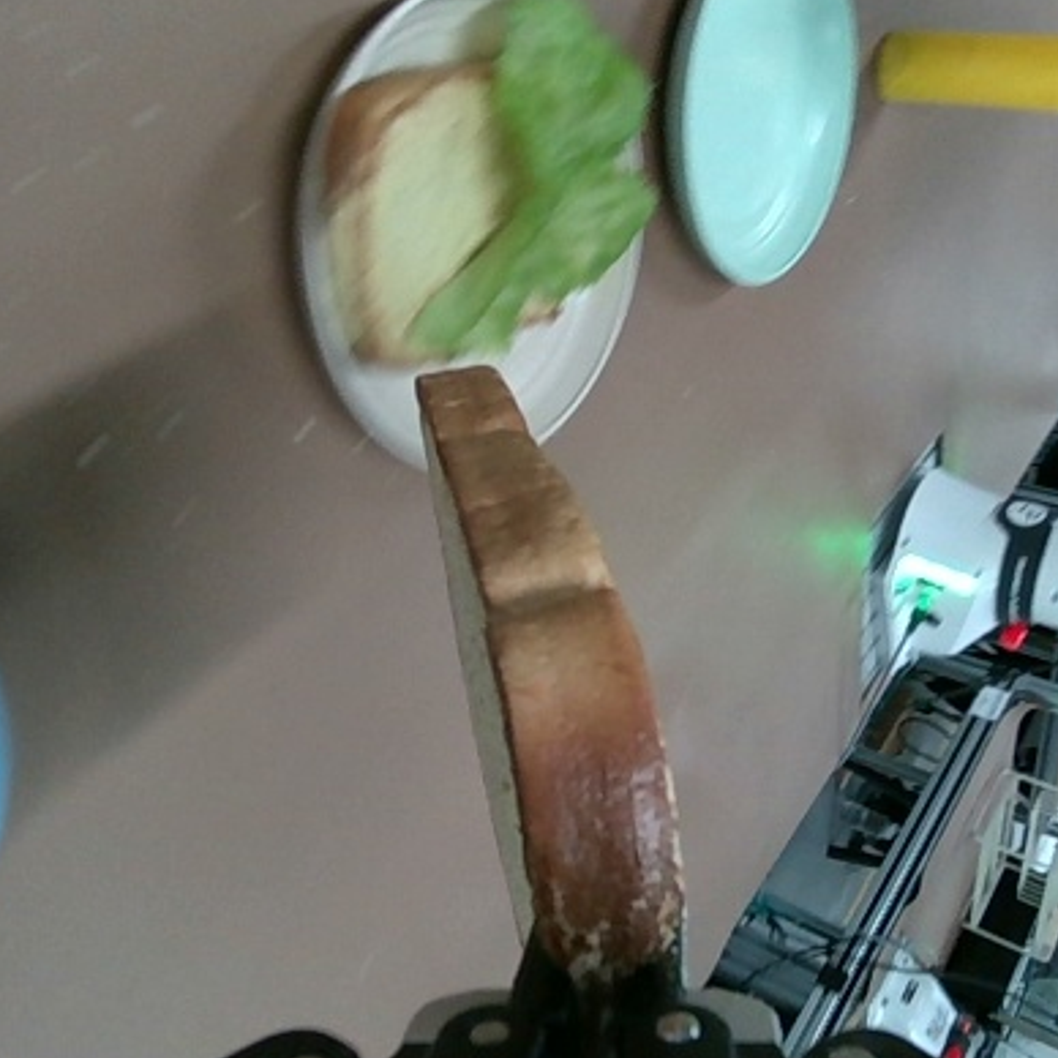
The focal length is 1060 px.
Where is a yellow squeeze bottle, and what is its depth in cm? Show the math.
Pixel: (985, 69)
Opposite edges: (1007, 106), (1009, 33)
Span in the image = √((1009 − 1007)² + (106 − 33)²) = 73 px
Actual span ≈ 4.8 cm
Depth = focal length × actual span / span in the image = 1060 × 4.8 / 73 = 69.7 cm
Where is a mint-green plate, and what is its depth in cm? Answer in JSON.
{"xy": [764, 99], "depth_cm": 64.1}
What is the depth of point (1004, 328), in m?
1.264
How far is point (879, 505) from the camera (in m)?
1.038
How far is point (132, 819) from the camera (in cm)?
39.5
